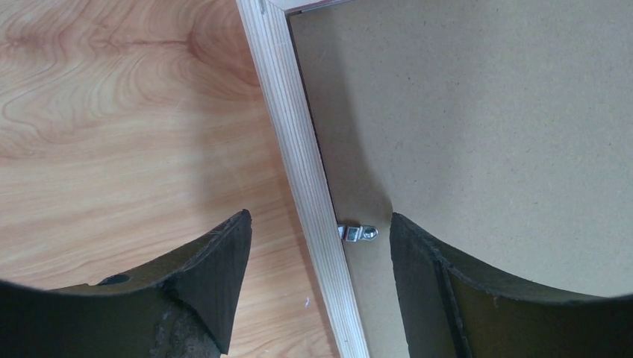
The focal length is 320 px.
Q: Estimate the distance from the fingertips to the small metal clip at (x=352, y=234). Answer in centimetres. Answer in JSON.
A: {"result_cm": 1.9}
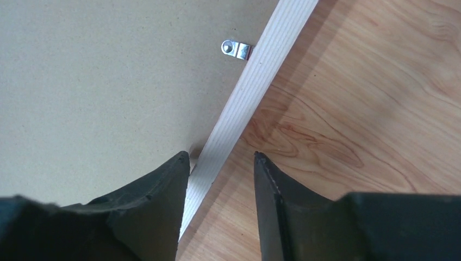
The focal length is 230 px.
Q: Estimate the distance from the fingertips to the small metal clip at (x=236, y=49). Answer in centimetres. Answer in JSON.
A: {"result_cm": 6.6}
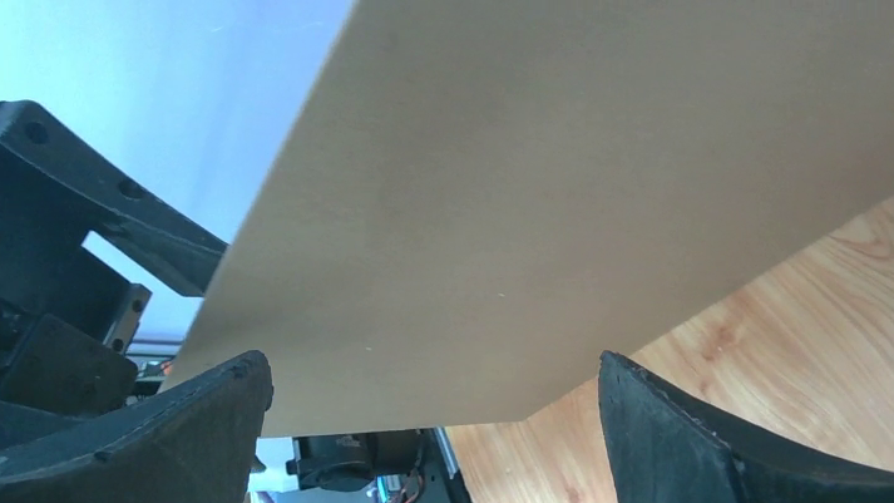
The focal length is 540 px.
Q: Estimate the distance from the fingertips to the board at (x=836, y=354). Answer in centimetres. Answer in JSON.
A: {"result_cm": 26.4}
